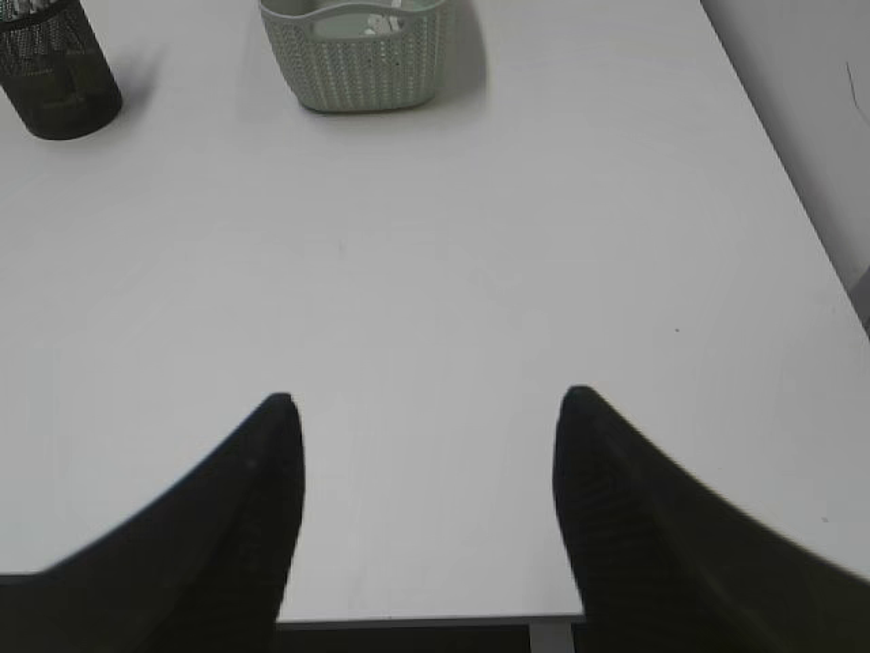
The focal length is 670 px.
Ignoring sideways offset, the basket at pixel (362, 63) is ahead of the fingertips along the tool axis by 424 millimeters.
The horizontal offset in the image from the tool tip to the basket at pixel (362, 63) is 43 millimeters to the left.
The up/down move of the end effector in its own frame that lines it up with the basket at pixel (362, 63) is 28 millimeters up.
